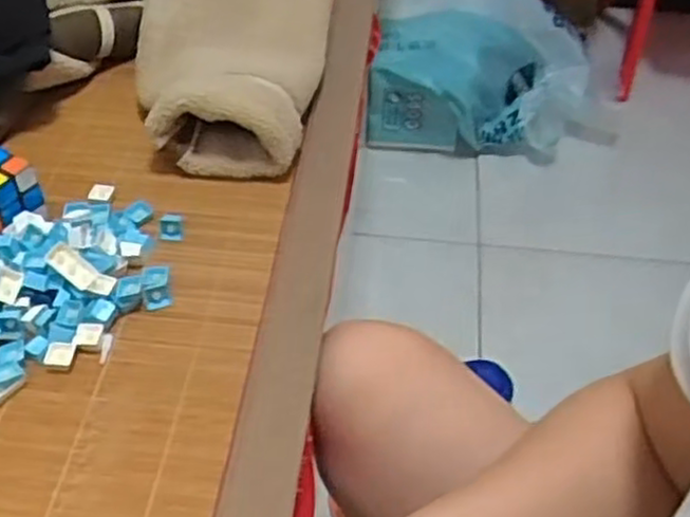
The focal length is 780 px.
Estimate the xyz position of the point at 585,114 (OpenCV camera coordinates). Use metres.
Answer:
(0.475, -0.284, 1.537)

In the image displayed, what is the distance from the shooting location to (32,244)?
0.594 metres

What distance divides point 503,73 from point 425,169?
0.782 ft

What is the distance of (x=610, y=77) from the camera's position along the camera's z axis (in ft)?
5.433

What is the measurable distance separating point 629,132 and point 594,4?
37.4 centimetres

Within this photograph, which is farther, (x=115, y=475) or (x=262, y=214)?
(x=262, y=214)

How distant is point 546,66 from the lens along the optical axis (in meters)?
1.554

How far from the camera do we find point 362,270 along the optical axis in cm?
130.0

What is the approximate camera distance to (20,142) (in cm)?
71.3

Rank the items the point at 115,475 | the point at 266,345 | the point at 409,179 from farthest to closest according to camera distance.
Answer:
the point at 409,179
the point at 266,345
the point at 115,475

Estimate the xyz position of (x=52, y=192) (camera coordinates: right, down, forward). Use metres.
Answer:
(-0.253, -0.057, 0.661)

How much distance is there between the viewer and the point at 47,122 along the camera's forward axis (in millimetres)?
741

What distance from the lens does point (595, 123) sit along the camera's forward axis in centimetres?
155.0

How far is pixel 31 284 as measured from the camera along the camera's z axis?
56.2 centimetres

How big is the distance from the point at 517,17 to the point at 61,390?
127.2 cm

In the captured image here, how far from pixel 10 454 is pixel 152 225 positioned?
21.4 centimetres

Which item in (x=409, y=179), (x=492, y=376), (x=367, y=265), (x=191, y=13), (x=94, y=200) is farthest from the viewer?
(x=409, y=179)

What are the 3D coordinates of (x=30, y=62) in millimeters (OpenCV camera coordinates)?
(-280, -174, 677)

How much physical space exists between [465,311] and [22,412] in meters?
0.869

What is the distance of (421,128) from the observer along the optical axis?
1434 millimetres

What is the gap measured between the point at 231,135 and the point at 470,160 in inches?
34.20

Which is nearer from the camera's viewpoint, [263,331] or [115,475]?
[115,475]

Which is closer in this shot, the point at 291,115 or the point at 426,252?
the point at 291,115
